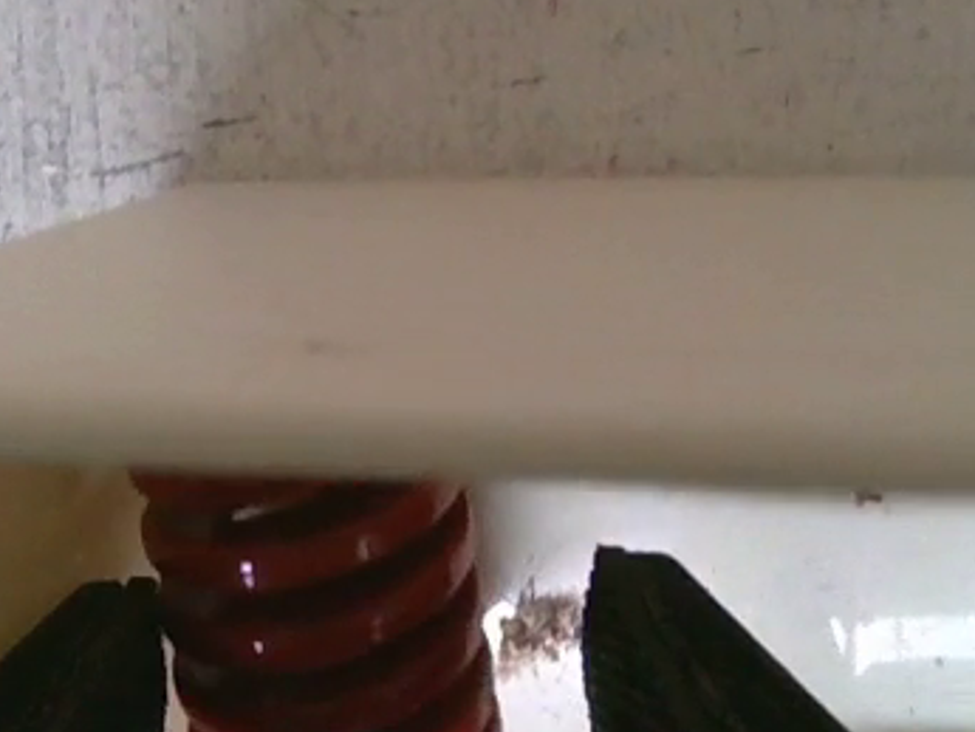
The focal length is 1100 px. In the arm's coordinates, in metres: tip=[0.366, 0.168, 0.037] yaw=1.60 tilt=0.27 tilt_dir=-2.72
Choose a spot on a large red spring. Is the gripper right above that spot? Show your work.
Large red spring: at (332, 659)
Where the gripper would land: (355, 617)
Error right in the image: about -0.001 m
Error up in the image: about 0.003 m
Image right, in the arm's axes = (cos(yaw), sin(yaw)) = (cos(1.60), sin(1.60)) = (-0.029, 1.000)
Image up, in the arm's axes = (-sin(yaw), cos(yaw)) = (-1.000, -0.029)
Move = error right * image right + error up * image up = -0.001 * (-0.029, 1.000) + 0.003 * (-1.000, -0.029) = (-0.003, -0.001) m
New position = tip + move = (0.366, 0.168) + (-0.003, -0.001) = (0.363, 0.167) m
Distance to move = sqrt((-0.003)^2 + (-0.001)^2) = 0.003 m
Lined up (within 0.02 m)? 0.003 < 0.02, so yes
